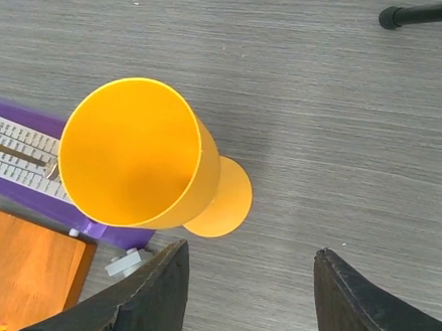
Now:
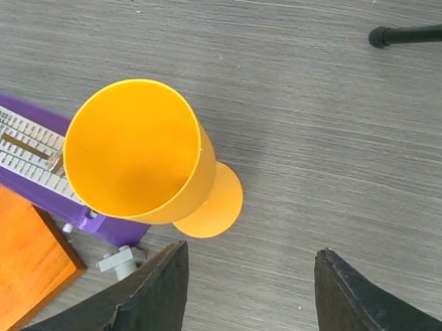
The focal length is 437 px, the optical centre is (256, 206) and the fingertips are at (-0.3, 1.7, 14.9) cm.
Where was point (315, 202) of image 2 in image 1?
[328, 196]
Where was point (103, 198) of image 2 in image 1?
[104, 207]
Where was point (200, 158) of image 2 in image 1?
[201, 158]
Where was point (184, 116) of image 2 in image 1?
[183, 114]
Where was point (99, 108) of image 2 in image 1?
[93, 109]
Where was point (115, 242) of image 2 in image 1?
[122, 245]
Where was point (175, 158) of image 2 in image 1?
[178, 157]
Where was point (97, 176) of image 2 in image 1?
[96, 181]
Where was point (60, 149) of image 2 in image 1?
[57, 154]
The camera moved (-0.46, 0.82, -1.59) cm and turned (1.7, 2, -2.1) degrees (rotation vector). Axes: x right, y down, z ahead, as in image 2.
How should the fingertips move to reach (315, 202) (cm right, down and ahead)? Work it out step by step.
In image 1: (328, 196)
Lens distortion: small
With the camera's turn undone = (328, 196) rotated by (-1.7, -2, 2.1) degrees = (312, 211)
Disparity in y = 211 − 202 = 9 px, too small to triangulate
Estimated depth ≈ 39.6 cm
Right of the camera = (x − centre x) × depth ÷ focal length = (315 − 256) × 39.6 ÷ 437 = 5.3 cm
Down from the camera = (y − centre y) × depth ÷ focal length = (202 − 206) × 39.6 ÷ 437 = -0.4 cm
Offset = (right, down, depth) − fingertips = (5.3, -0.4, 39.6) − (-0.3, 1.7, 14.9) = (5.6, -2.1, 24.7) cm
Is that point where the fingertips would close? no
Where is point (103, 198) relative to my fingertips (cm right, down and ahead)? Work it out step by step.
In image 1: (104, 207)
Lens distortion: small
With the camera's turn undone = (104, 207) rotated by (-1.7, -2, 2.1) degrees = (86, 214)
Disparity in x = 86 − 103 = -17 px
Pixels from centre = 86 − 256 = -170 px
Depth = (focal length × move right − pixels from centre × move ahead) ÷ disparity = (437 × (-0.46) − (-170) × (-1.59)) ÷ (-17) = (-201.02 − 270.3) ÷ (-17) = -471.32 ÷ (-17) = 27.7 cm
Right of the camera = (x − centre x) × depth ÷ focal length = (103 − 256) × 27.7 ÷ 437 = -9.7 cm
Down from the camera = (y − centre y) × depth ÷ focal length = (198 − 206) × 27.7 ÷ 437 = -0.5 cm
Offset = (right, down, depth) − fingertips = (-9.7, -0.5, 27.7) − (-0.3, 1.7, 14.9) = (-9.4, -2.2, 12.8) cm
Is that point where the fingertips would close? no
